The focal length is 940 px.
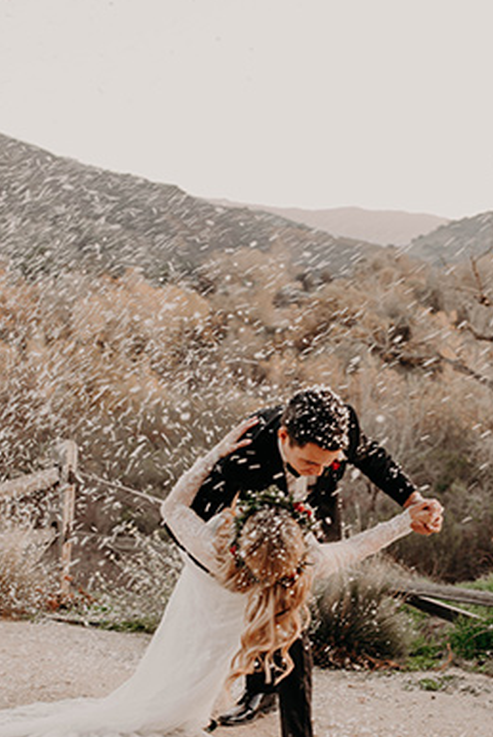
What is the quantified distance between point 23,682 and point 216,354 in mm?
11730

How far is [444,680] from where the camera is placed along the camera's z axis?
6470 mm

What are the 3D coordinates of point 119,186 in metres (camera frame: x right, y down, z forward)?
(-4.02, -5.77, 30.93)

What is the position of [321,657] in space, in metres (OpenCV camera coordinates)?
(0.57, 2.20, 6.93)

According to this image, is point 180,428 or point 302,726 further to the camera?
point 180,428

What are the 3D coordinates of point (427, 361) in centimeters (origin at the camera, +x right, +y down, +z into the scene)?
(280, -10, 1444)

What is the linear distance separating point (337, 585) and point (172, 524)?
311 centimetres

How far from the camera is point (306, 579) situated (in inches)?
158

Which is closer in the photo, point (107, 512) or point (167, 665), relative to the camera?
point (167, 665)

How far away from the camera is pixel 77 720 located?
4461mm

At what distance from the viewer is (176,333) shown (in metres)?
17.6

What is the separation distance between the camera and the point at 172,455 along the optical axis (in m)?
14.8

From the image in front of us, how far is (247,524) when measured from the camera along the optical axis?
3992mm

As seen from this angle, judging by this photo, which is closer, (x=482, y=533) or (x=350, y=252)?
(x=482, y=533)

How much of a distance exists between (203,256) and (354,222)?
37.4 feet

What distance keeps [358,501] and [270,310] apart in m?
6.58

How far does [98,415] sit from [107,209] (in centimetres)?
1486

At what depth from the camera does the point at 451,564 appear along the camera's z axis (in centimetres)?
1282

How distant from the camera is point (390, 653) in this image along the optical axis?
23.1ft

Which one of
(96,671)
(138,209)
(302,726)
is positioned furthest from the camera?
(138,209)

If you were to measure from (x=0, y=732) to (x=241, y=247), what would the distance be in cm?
2210

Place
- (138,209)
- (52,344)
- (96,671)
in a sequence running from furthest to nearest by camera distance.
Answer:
(138,209), (52,344), (96,671)

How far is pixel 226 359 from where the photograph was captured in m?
15.9
